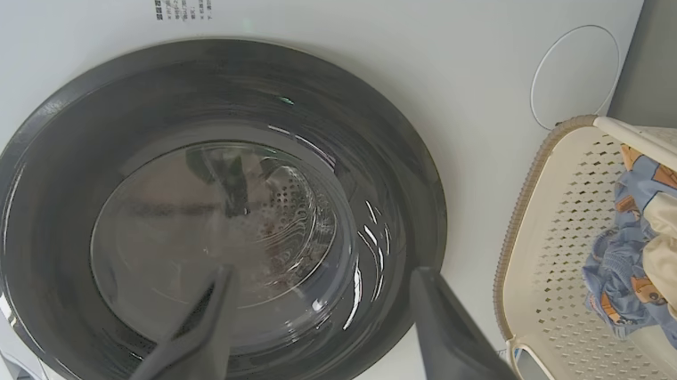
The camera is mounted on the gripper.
| depth reading for the spot at pixel (x=457, y=180) | 49.9 cm |
| camera distance difference the spot at pixel (x=515, y=182) vs the spot at pixel (x=392, y=125) | 11.0 cm |
| depth at the spot at pixel (x=557, y=34) | 45.1 cm |
| distance camera to the spot at pixel (x=573, y=66) | 47.2 cm |
| 3D dist the spot at pixel (x=392, y=125) to the spot at pixel (x=515, y=182) | 19.6 cm |
